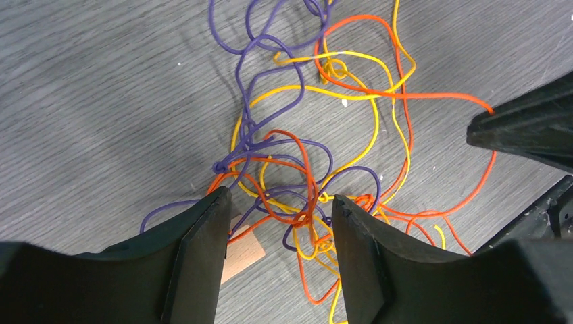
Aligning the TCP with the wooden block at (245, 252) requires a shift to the left.
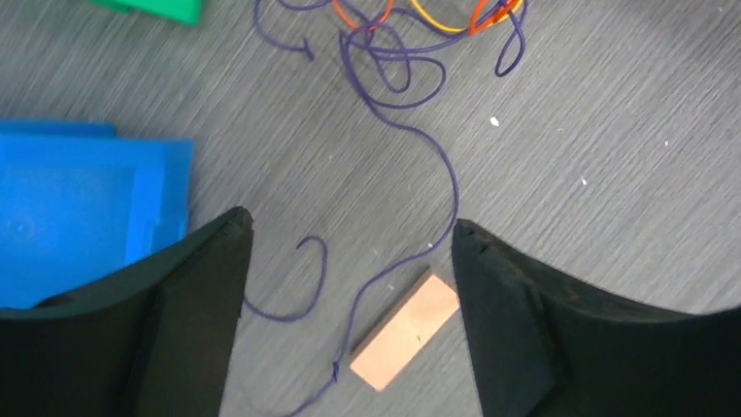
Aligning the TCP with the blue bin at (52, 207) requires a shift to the left.
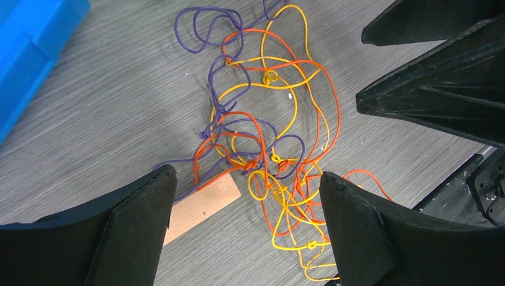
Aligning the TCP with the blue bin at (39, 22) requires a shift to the left.
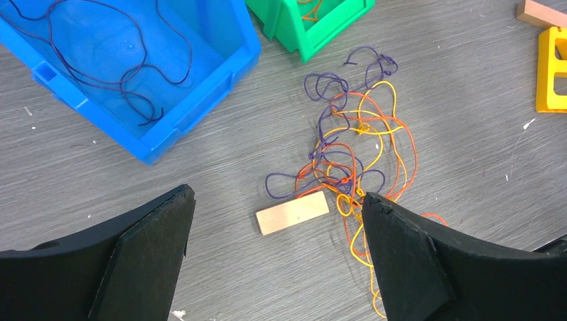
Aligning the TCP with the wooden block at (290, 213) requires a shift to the right.
